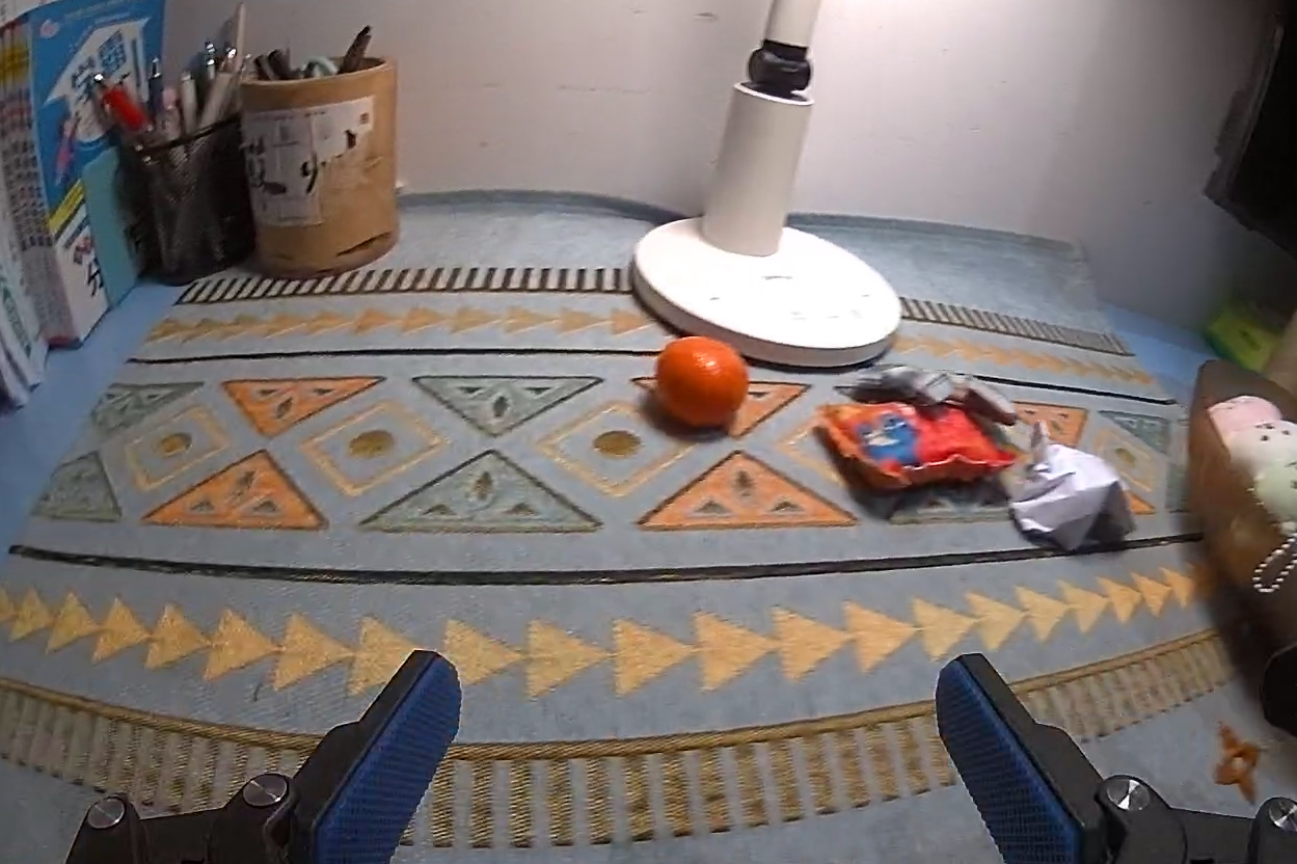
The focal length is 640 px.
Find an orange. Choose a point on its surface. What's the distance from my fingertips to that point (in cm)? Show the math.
Where the fingertips would meet: at (691, 647), depth ≈ 13.1 cm
Orange: at (701, 381), depth ≈ 25.3 cm
Forward = object depth - fingertip depth = 25.3 - 13.1 = 12.2 cm
Right of the fingertips ≈ 0.4 cm
Down from the fingertips ≈ -7.5 cm
Total distance = sqrt(forward^2 + right^2 + down^2) = sqrt(12.2^2 + 0.4^2 + (-7.5)^2) = 14.3 cm
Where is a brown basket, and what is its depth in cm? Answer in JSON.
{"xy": [1238, 507], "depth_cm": 20.7}
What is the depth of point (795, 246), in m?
0.391
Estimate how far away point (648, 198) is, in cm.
41.3
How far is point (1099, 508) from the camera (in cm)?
24.2
